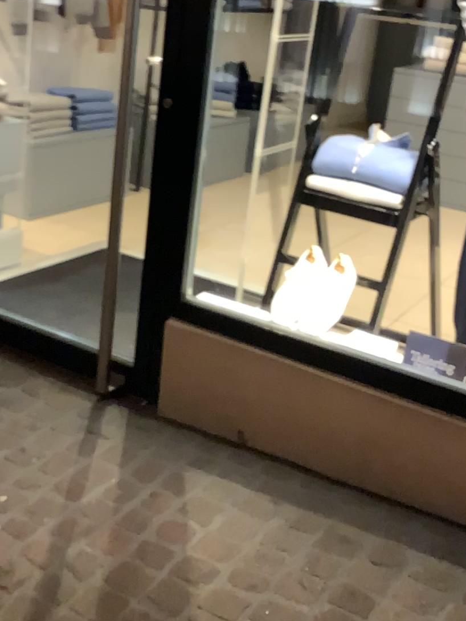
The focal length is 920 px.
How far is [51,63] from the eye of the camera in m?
4.66

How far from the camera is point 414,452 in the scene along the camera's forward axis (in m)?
2.45

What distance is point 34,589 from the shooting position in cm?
208

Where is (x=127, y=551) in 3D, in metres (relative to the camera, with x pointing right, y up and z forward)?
(-0.25, -0.56, 2.23)

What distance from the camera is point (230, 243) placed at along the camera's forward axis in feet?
15.7

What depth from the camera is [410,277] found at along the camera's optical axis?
461 centimetres

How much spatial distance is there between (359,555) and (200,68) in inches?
52.6

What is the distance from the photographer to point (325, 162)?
2.93 metres

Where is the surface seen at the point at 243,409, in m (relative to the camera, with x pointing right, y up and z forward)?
(0.03, -0.28, 2.68)

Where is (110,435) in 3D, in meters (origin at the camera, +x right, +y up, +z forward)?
(-0.36, -0.36, 2.70)

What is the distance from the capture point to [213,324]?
273 centimetres

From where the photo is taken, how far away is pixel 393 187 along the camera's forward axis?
2865 mm

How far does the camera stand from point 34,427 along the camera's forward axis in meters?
2.72
